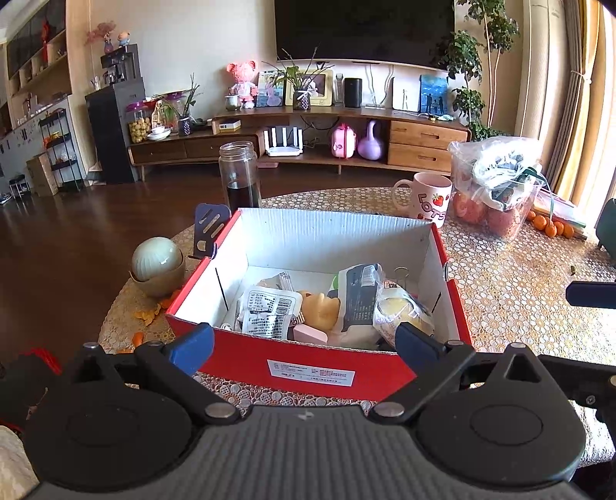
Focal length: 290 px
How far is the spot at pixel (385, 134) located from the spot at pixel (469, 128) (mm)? Approximately 562 mm.
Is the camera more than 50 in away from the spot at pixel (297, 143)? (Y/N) Y
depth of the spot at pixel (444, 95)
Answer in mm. 1592 mm from the camera.
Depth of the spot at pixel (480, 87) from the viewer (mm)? It's 1373 mm away.
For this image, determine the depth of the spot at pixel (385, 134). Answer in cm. Depth: 163.7 cm.
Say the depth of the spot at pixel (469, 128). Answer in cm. The depth is 147.7 cm.
